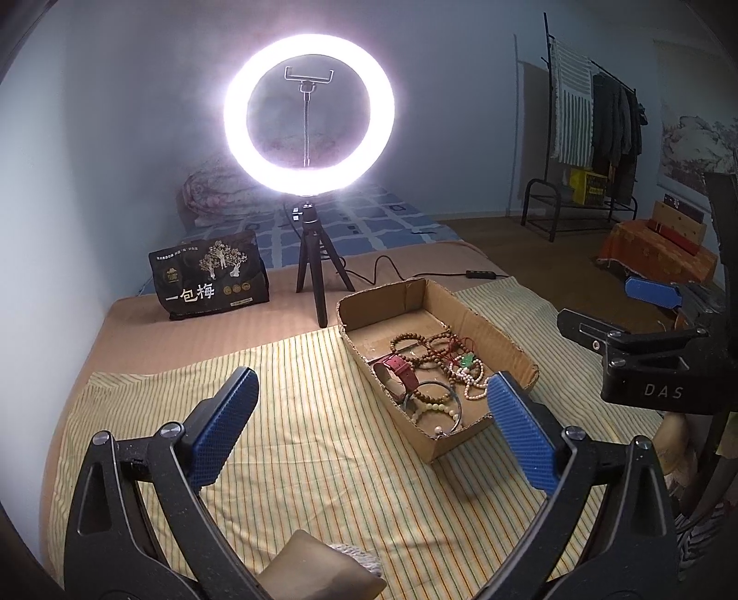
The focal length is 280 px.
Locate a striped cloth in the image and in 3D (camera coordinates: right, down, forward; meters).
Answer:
(300,438), at (-0.081, 0.171, 0.293)

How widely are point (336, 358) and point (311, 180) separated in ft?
0.89

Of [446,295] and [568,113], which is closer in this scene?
[446,295]

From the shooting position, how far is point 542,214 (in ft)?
6.93

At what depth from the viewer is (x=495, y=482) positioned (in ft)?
0.75

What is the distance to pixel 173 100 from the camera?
830mm

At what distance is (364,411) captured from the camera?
12.83 inches

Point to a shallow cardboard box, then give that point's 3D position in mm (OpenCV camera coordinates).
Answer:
(485, 333), at (161, 58, 372)

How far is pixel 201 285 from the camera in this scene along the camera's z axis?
48.3 centimetres

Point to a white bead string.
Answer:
(475, 387)

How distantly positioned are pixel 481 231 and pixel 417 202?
0.47 meters

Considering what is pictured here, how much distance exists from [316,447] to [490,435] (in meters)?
0.20

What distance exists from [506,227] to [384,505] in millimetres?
2020

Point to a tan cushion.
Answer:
(318, 563)

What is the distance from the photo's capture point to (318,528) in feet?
0.66

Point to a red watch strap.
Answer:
(401, 371)

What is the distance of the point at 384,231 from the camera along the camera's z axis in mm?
881

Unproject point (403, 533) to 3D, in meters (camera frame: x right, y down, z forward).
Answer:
(0.032, 0.230, 0.195)

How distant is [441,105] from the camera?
1533 mm

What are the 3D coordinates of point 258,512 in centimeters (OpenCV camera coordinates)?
(-11.3, 22.6, 20.9)

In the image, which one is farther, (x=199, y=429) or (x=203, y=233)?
(x=203, y=233)

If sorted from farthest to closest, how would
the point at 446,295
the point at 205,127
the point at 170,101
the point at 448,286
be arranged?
the point at 205,127 → the point at 170,101 → the point at 448,286 → the point at 446,295

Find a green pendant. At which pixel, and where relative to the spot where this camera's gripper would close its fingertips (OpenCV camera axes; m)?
(466, 363), offset (0.135, 0.065, 0.240)
